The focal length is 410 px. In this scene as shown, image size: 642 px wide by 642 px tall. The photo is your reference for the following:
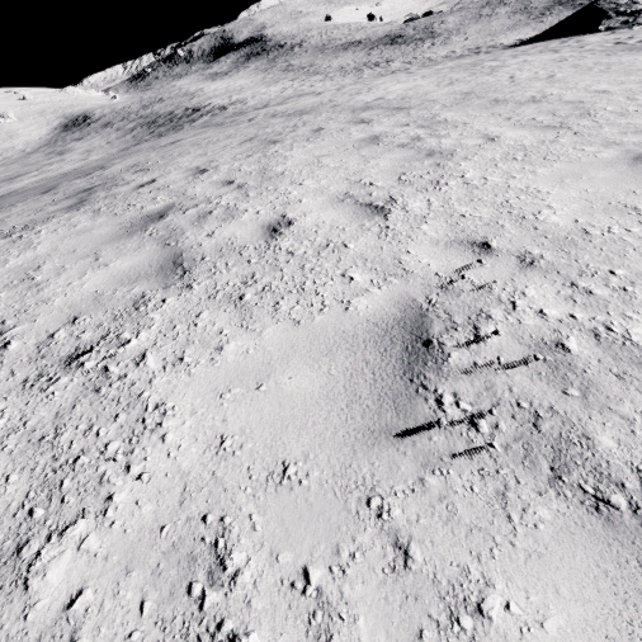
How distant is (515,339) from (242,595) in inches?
74.9

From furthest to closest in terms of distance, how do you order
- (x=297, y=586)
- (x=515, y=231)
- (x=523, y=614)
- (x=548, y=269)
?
(x=515, y=231)
(x=548, y=269)
(x=297, y=586)
(x=523, y=614)

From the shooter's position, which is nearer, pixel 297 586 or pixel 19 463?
pixel 297 586

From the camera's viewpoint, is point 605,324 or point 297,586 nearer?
point 297,586

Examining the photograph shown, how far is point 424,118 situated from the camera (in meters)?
8.64

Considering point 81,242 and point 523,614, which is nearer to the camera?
point 523,614

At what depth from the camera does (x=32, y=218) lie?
6.35m

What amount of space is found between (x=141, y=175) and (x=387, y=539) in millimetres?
8552

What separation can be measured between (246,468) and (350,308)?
1355mm

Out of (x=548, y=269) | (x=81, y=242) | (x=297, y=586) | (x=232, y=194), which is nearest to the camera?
(x=297, y=586)

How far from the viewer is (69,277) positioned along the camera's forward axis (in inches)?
156

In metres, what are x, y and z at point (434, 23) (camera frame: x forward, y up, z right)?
(65.95, 50.17, 19.01)

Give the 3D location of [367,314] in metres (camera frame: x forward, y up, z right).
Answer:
(2.81, 0.06, 0.31)

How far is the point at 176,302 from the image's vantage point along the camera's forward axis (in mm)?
3259

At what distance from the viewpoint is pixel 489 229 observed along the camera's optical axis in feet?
12.0

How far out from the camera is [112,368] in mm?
2656

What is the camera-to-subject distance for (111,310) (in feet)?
10.8

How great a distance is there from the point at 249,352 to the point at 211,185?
433 cm

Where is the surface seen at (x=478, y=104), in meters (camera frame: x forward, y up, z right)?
(9.32, 5.06, 3.66)

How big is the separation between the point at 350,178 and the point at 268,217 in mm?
1513

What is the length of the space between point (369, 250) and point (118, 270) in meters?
2.48

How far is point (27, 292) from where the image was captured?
3817mm

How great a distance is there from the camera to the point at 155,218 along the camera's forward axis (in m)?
5.13
